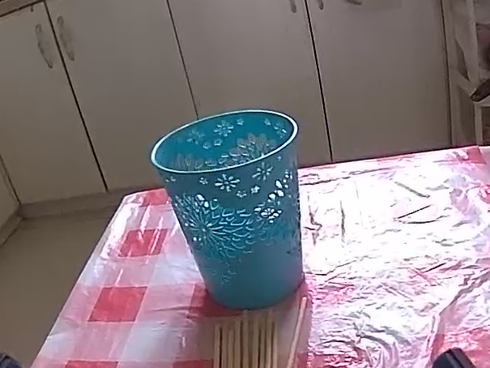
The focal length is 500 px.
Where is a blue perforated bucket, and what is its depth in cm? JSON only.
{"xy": [253, 237], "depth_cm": 42.7}
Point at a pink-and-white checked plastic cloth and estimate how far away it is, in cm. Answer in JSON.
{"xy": [428, 252], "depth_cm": 48.4}
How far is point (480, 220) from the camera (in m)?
0.503
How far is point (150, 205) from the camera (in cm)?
69.4
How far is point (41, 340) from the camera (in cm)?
119.0
